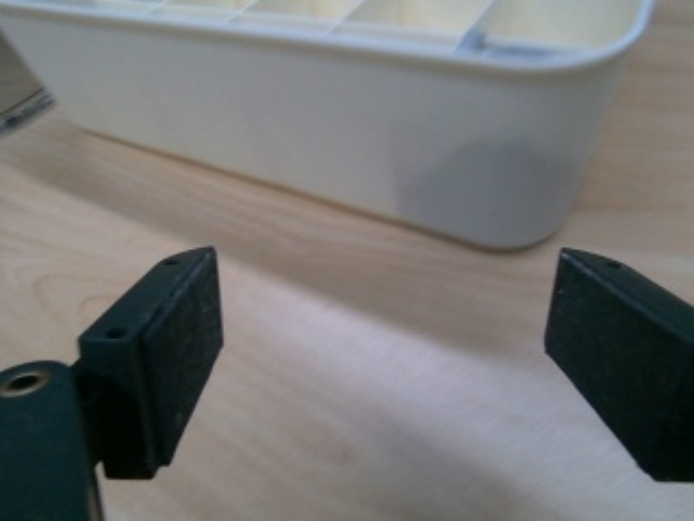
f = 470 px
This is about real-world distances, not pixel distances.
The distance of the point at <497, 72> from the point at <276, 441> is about 11.9cm.
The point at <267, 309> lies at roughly 17.3cm from the camera.
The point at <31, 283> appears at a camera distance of 20.0cm.
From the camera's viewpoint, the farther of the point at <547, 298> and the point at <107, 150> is the point at <107, 150>.
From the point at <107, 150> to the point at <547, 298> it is 23.4cm.
